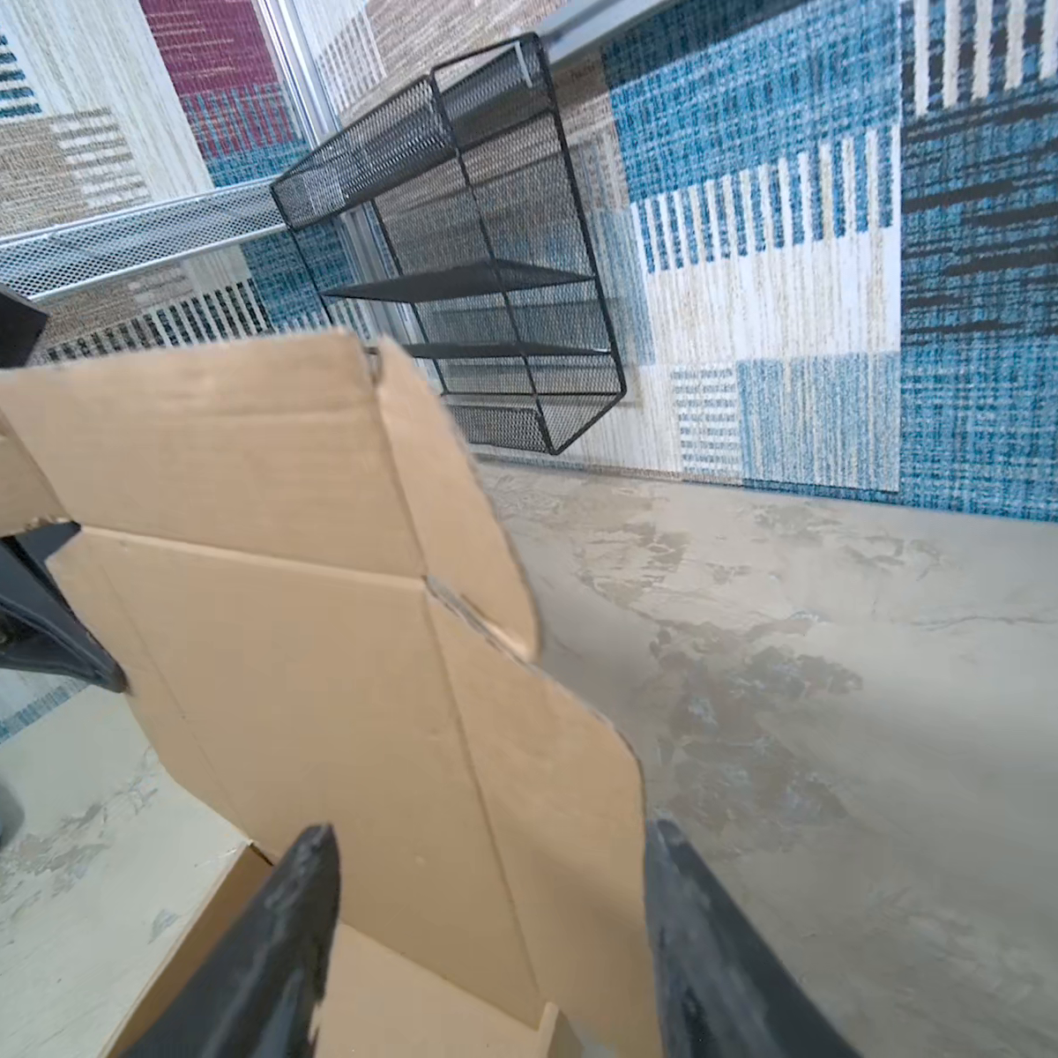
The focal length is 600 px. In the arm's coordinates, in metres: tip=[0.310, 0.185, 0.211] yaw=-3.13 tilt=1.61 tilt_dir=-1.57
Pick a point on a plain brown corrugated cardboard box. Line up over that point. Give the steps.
Plain brown corrugated cardboard box: pixel (288, 567)
Spot straight below the gripper: below the picture
Gap right in the picture ≈ -0.042 m
Gap up in the picture ≈ 0.061 m
Picture right, in the arm's axes = (cos(yaw), sin(yaw)) = (cos(-3.13), sin(-3.13)) = (-1.000, -0.012)
Picture up, in the arm's axes = (-sin(yaw), cos(yaw)) = (0.012, -1.000)
Move = gap right * picture right + gap up * picture up = -0.042 * (-1.000, -0.012) + 0.061 * (0.012, -1.000) = (0.043, -0.060) m
Target = tip + move = (0.310, 0.185) + (0.043, -0.060) = (0.353, 0.125) m
Length of the move = sqrt(0.043^2 + (-0.060)^2) = 0.074 m
Lined up before the move (within 0.02 m)? 0.074 >= 0.02, so no
